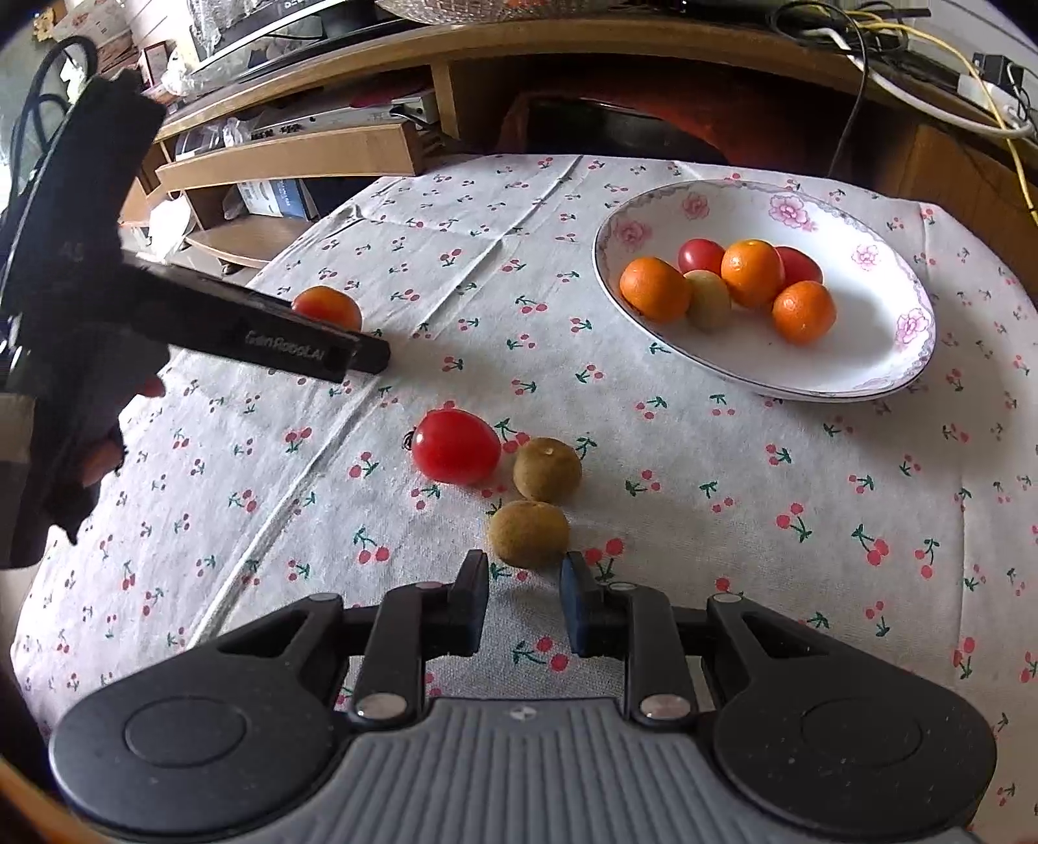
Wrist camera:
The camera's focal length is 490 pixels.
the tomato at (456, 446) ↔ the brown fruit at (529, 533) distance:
5.4 cm.
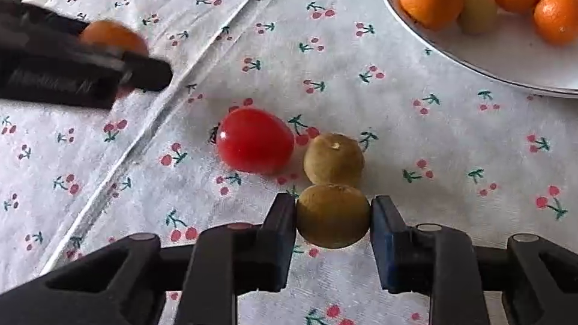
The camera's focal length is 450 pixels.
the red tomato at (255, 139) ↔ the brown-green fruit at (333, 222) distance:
7.1 cm.
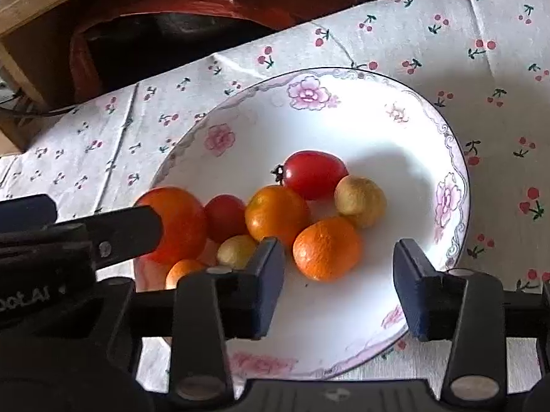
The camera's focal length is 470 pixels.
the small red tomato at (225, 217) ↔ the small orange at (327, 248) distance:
6.6 cm.
